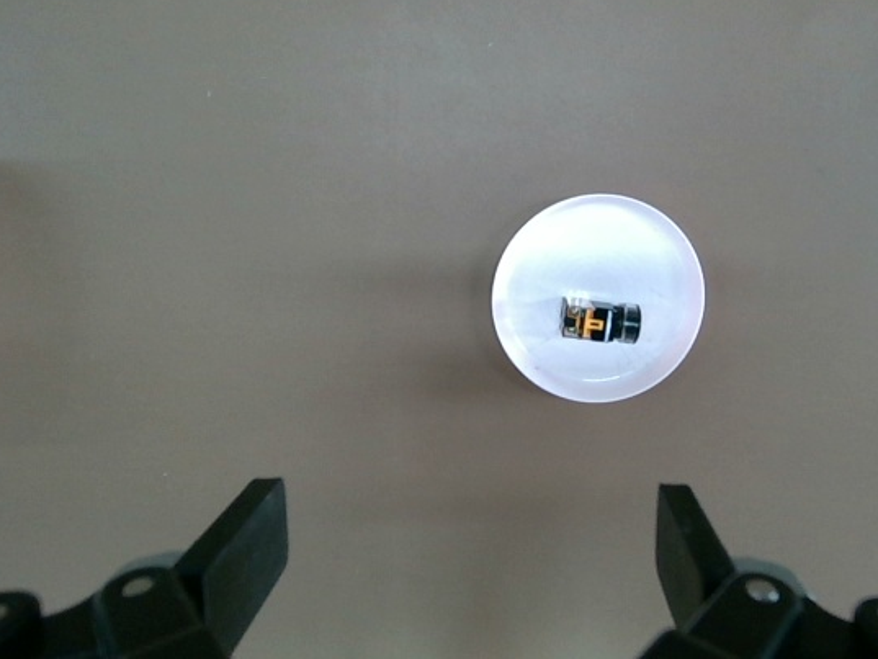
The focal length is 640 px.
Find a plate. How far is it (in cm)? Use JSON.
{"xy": [556, 259], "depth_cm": 56.1}
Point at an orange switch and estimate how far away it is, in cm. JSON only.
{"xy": [600, 321], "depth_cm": 53.6}
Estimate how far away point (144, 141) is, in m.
0.539
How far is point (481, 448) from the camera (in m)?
0.591
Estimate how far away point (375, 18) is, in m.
0.527
